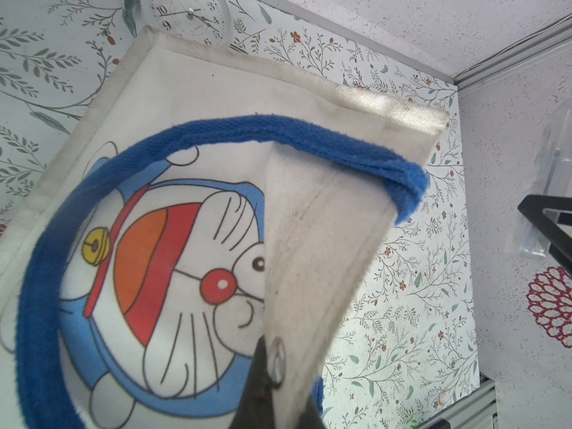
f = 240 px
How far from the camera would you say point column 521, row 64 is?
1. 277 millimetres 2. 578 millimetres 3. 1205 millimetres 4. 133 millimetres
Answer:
2
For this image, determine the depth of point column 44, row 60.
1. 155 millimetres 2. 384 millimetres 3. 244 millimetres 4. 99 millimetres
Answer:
3
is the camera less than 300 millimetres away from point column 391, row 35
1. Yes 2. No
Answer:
2
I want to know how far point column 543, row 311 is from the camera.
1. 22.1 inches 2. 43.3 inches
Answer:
1
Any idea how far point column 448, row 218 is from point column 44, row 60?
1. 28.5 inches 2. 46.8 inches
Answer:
1
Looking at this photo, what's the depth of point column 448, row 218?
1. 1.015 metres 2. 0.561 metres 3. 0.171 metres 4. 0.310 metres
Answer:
2
